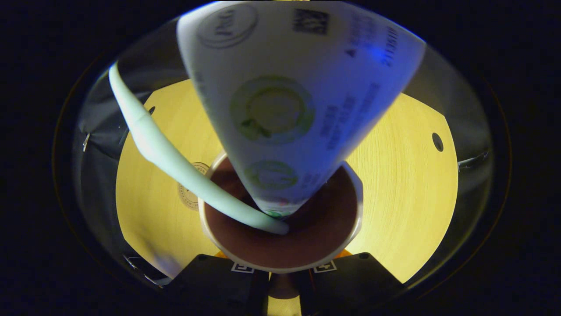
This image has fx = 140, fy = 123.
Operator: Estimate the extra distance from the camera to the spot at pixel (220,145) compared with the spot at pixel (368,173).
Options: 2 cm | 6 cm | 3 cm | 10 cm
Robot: 3 cm
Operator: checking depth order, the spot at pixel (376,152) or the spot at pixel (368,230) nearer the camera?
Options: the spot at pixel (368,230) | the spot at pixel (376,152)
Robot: the spot at pixel (368,230)
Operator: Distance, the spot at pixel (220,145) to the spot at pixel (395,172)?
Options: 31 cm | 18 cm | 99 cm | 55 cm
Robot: 31 cm
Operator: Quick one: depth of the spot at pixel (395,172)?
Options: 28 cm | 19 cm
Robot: 19 cm
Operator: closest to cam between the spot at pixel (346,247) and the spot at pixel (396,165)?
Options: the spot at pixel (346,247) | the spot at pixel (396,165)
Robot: the spot at pixel (346,247)
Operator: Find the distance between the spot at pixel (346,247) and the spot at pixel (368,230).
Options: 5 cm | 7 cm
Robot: 5 cm
